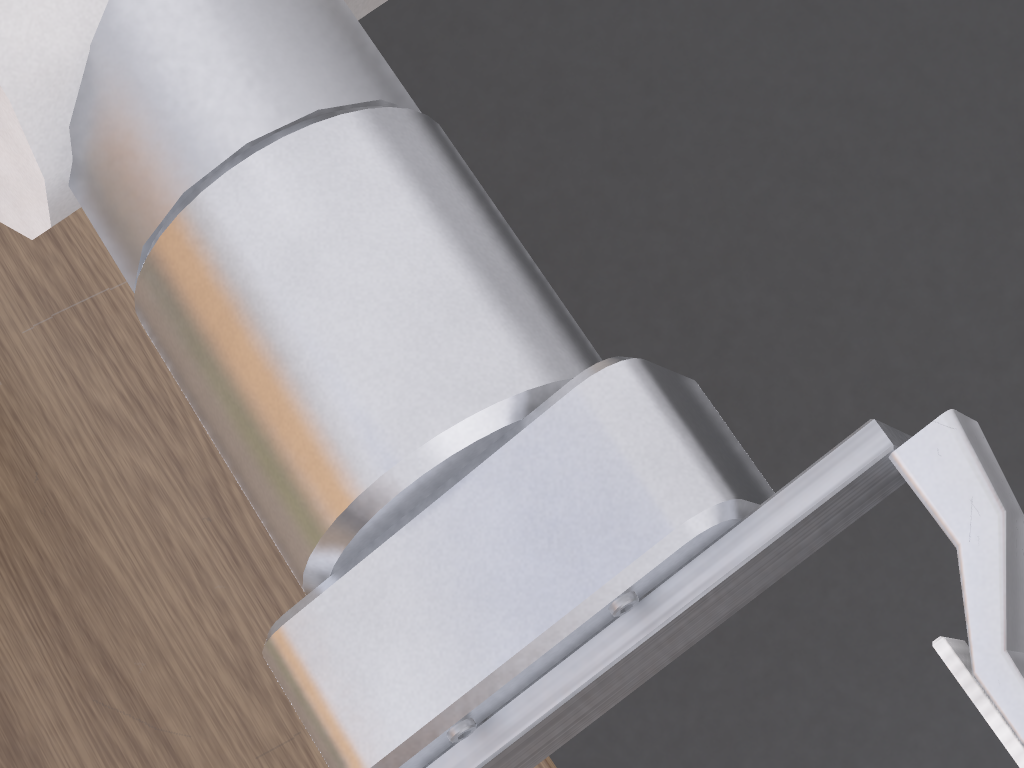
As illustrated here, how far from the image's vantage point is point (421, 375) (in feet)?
1.249

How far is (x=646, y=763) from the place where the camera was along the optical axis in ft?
4.575

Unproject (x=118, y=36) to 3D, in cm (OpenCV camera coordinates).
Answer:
(-6.8, -6.0, 41.2)

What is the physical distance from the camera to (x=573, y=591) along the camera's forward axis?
1.222 feet

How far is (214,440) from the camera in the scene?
0.409 meters

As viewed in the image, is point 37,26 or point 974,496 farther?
point 37,26

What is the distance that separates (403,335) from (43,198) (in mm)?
84

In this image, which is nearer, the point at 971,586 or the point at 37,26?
the point at 971,586

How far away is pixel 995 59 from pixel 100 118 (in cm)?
135.2

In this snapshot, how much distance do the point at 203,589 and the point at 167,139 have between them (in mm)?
328

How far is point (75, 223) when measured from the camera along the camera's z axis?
0.795 m

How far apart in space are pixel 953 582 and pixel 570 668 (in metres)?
1.105

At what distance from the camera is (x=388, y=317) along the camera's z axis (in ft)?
1.263

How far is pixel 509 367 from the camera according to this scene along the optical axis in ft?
1.258

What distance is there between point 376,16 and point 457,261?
1368 mm

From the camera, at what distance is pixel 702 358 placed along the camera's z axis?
1.554m

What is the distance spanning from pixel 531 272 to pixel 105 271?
0.402 m

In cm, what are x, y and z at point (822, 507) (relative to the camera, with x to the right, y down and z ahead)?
(4.8, 1.9, 37.1)

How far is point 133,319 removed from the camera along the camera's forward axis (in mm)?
772

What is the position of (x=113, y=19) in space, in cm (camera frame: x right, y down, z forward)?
(-6.9, -6.3, 41.4)
